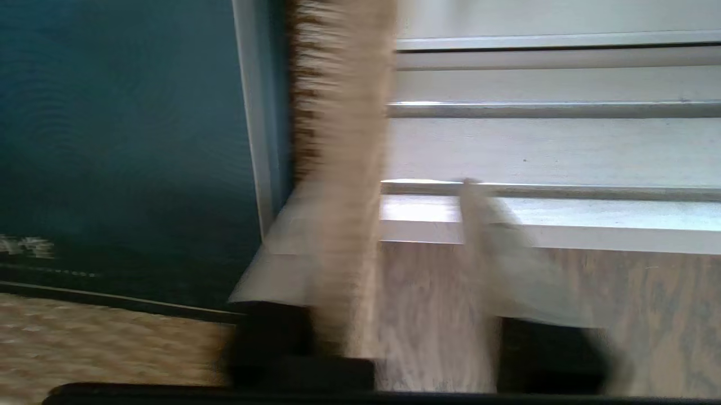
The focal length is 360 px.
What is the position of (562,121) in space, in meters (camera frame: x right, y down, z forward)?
(0.101, -0.042, 0.181)

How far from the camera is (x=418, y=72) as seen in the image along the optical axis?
18.1 centimetres

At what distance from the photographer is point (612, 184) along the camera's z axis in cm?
18.6

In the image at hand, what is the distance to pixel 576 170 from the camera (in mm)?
186

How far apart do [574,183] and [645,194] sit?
37mm

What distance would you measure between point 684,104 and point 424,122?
0.124m

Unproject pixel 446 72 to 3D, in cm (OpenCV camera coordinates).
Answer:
(4.1, -6.6, 18.0)

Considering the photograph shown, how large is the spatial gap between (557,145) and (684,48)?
6.9cm

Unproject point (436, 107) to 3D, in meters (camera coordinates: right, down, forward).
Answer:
(0.037, -0.050, 0.186)

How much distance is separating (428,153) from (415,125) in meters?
0.016

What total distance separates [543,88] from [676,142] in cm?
7.1

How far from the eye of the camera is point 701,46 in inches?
6.57

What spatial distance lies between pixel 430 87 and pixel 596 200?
0.347 feet

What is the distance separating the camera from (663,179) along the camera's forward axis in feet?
0.599

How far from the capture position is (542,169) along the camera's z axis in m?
0.188

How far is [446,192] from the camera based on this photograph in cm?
19.4

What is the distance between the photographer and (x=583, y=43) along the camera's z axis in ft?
0.560

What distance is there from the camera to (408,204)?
19.4 centimetres
